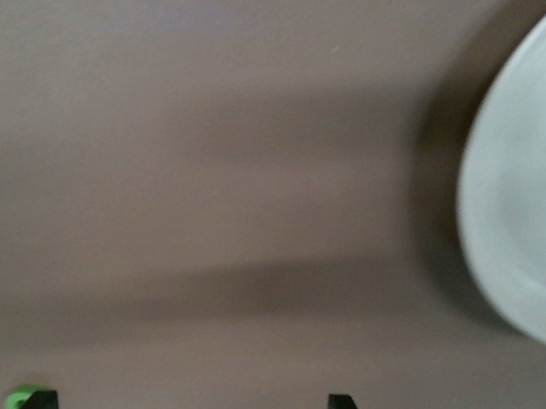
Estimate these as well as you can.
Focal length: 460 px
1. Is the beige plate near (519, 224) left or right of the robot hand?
Pretty sure it's right.
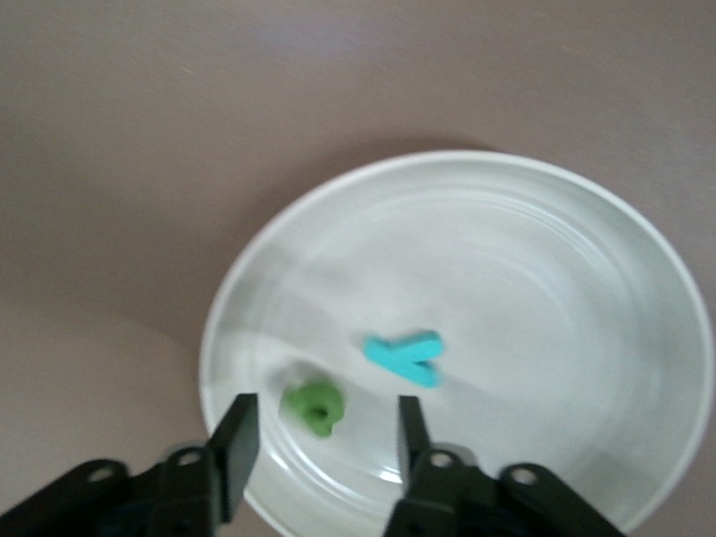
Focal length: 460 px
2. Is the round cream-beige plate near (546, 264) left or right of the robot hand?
Pretty sure it's right.
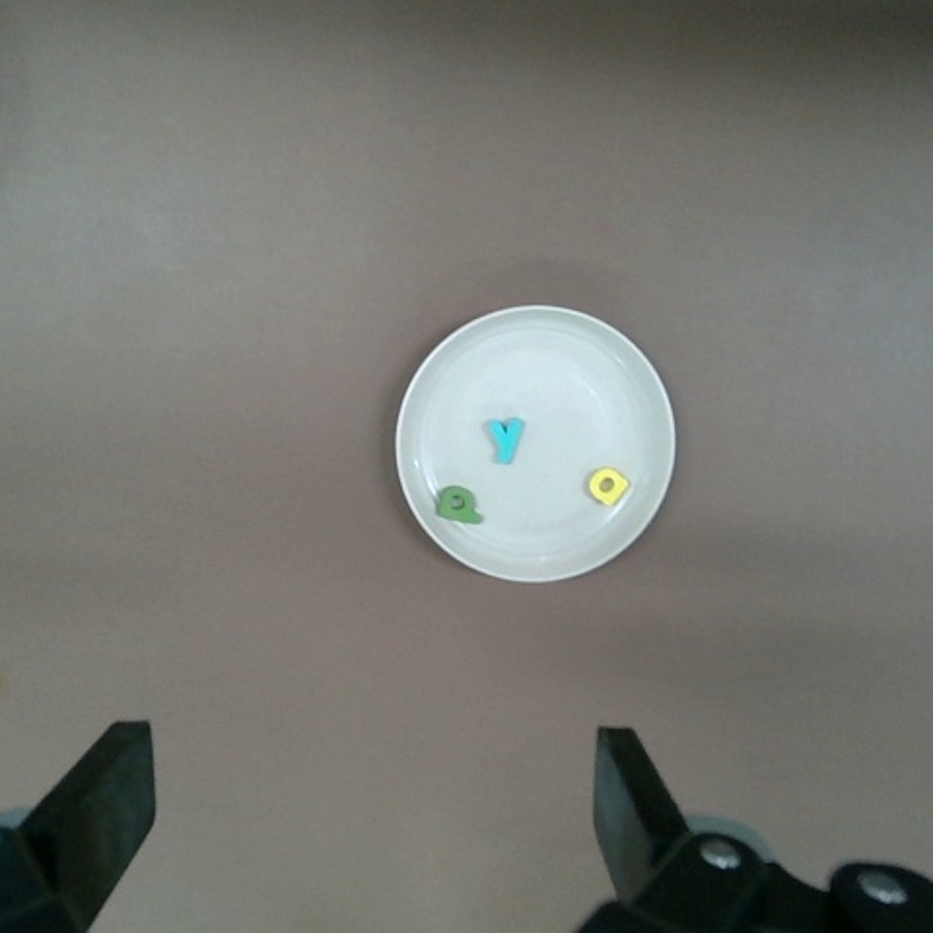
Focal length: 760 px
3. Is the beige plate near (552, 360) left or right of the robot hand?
Pretty sure it's right.
